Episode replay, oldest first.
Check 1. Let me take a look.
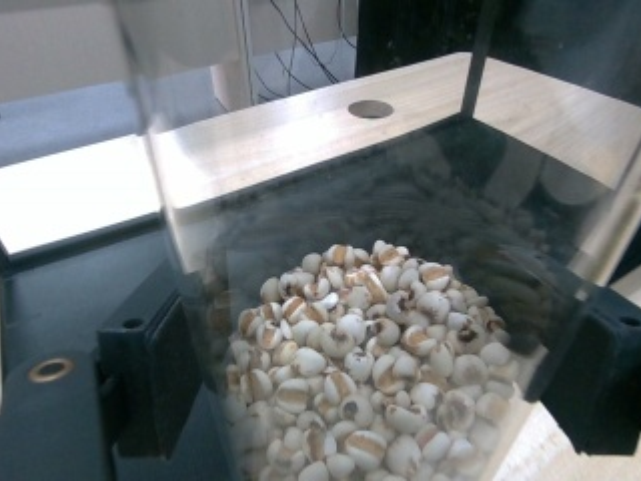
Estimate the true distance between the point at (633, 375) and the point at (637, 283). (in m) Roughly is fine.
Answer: 0.22 m
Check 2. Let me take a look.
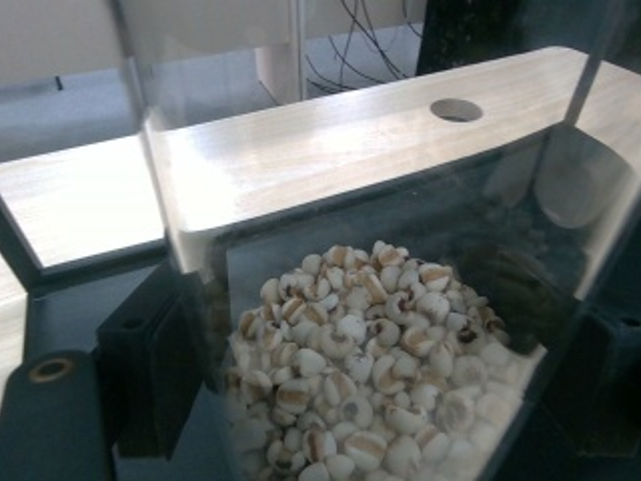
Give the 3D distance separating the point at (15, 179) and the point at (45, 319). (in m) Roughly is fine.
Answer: 0.17 m
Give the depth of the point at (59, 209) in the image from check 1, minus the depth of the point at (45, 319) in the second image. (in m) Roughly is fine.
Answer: 0.12 m
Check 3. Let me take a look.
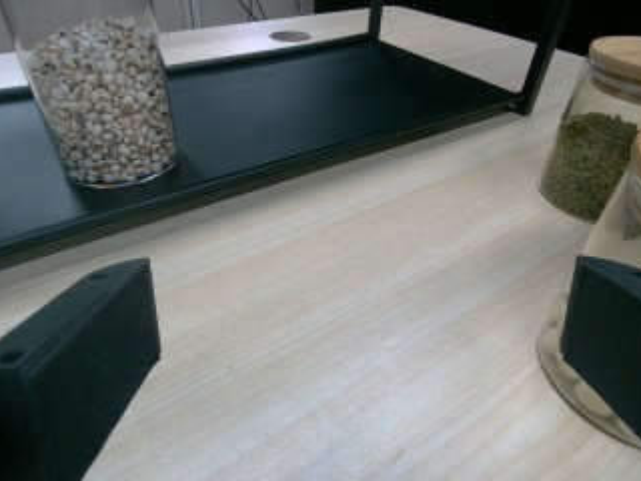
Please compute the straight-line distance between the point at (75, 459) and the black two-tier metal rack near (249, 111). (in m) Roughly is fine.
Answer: 0.28 m
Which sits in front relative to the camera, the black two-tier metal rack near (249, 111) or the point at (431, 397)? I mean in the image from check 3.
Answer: the point at (431, 397)
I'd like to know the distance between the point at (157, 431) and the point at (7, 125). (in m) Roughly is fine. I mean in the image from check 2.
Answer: 2.35 m
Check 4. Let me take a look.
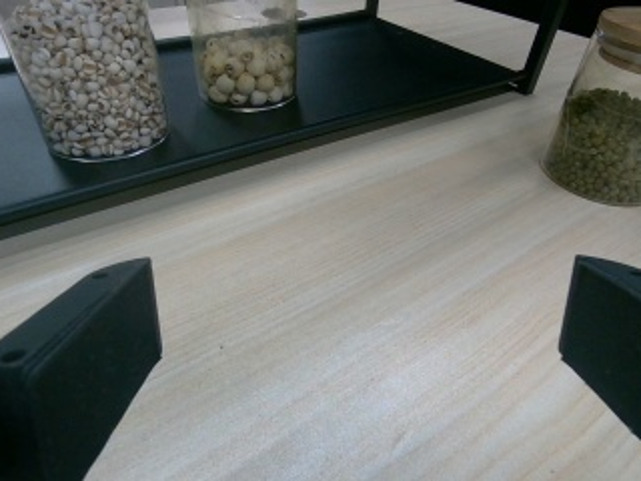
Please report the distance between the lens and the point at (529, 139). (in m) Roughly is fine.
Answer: 0.29 m
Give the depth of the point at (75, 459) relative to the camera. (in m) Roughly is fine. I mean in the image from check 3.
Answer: 0.07 m
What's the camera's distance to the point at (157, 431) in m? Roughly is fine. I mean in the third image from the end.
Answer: 0.07 m
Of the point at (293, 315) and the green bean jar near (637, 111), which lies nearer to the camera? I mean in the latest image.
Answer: the point at (293, 315)
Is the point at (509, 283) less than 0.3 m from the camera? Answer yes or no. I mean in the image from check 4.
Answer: yes
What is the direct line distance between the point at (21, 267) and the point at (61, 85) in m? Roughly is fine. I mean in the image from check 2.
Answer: 2.54 m
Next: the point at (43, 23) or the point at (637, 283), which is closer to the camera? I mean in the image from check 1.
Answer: the point at (637, 283)
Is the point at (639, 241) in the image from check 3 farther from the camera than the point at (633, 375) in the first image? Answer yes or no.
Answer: yes
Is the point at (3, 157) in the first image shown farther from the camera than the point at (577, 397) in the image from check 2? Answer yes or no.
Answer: yes
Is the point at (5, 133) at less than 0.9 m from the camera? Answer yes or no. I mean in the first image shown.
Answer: no
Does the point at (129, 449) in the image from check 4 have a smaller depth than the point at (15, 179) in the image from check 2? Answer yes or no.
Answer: yes
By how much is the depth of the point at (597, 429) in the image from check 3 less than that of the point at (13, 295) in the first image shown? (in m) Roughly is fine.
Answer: 0.09 m
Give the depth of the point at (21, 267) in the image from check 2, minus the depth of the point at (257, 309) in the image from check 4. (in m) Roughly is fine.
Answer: 0.04 m
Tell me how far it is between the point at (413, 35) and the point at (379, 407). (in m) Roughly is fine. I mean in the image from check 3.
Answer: 0.50 m
